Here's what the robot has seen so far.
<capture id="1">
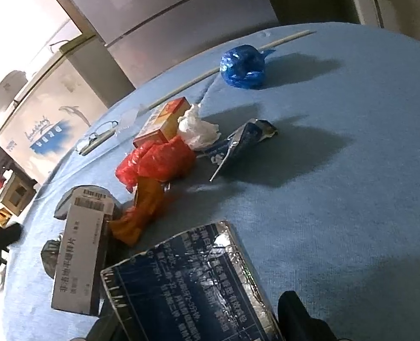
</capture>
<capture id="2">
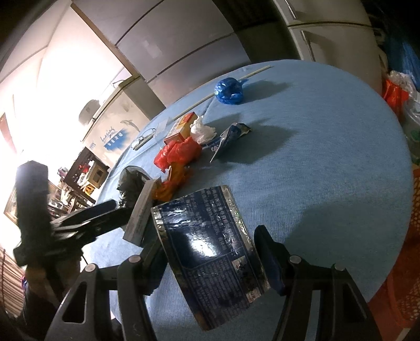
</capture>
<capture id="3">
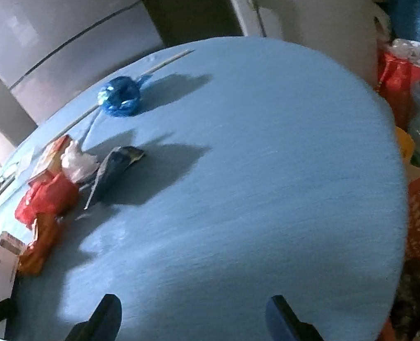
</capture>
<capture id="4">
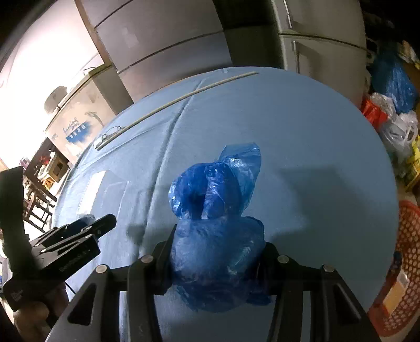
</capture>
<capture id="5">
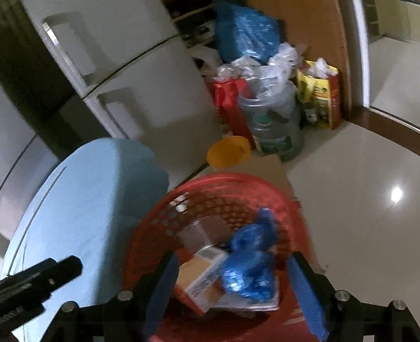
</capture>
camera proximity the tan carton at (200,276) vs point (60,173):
The tan carton at (200,276).
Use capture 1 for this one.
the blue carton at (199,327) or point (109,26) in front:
The blue carton at (199,327).
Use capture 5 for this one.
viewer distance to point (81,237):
277 millimeters.
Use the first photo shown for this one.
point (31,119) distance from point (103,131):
1020 millimeters.
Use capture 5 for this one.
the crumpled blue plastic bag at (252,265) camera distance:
210 millimeters.
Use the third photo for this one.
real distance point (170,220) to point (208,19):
878 millimeters.
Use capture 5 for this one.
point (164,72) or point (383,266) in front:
Point (383,266).
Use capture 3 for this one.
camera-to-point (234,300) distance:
141 millimeters.
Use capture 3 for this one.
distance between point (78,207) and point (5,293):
135 millimeters.
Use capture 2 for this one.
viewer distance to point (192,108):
482 millimeters.
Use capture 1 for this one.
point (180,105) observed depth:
328 millimeters.
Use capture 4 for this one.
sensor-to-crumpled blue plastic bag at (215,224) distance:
89 millimeters.
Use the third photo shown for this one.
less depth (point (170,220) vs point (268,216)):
Point (268,216).
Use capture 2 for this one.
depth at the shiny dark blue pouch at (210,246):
91 millimeters.
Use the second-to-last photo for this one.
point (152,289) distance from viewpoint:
65 millimeters.
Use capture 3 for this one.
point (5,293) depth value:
183 millimeters.
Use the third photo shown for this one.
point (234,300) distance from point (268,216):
65 millimeters.
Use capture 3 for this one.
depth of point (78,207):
266 millimeters.
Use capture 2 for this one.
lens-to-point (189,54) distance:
584 millimeters.
